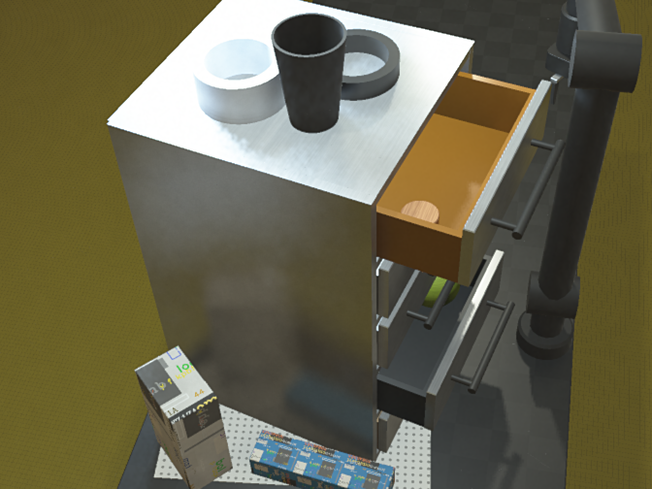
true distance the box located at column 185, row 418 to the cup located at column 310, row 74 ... 0.47 metres
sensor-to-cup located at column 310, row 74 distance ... 0.93 metres
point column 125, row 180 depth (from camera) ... 1.08 metres
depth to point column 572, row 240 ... 1.22 metres
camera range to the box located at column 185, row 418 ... 1.16 metres
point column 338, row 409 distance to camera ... 1.23 metres
